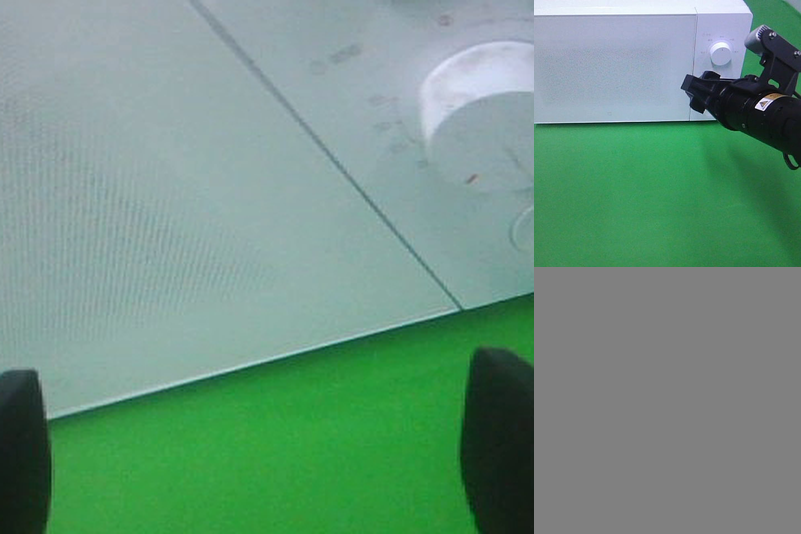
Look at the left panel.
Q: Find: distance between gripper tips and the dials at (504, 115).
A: 10.6 cm
